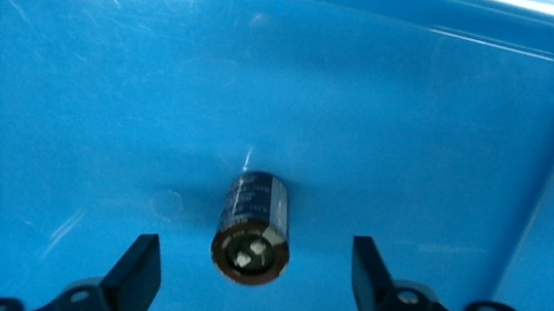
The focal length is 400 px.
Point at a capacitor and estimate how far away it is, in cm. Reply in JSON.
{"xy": [251, 230], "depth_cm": 14.7}
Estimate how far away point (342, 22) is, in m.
0.165
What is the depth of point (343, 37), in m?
0.167
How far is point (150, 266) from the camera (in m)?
0.145
